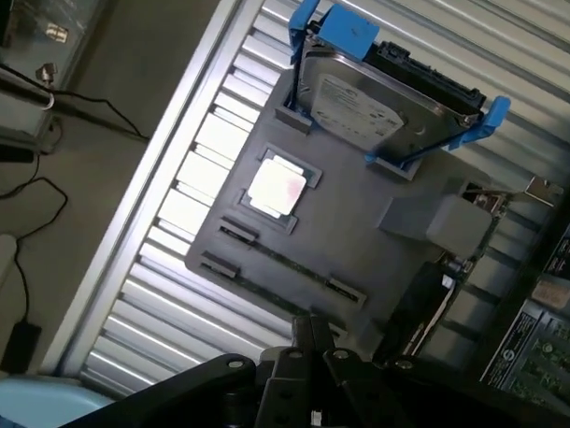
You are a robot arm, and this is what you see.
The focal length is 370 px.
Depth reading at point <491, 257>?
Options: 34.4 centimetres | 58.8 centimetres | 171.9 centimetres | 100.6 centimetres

34.4 centimetres

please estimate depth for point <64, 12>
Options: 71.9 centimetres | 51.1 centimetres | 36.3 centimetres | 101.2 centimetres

101.2 centimetres

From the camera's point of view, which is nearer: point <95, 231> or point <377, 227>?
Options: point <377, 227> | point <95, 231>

point <377, 227>

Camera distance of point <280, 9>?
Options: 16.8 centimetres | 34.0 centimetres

34.0 centimetres

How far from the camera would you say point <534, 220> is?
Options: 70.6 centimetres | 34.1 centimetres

34.1 centimetres

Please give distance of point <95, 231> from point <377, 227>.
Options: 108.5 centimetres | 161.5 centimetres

108.5 centimetres

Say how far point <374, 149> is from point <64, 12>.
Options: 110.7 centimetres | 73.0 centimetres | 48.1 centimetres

110.7 centimetres

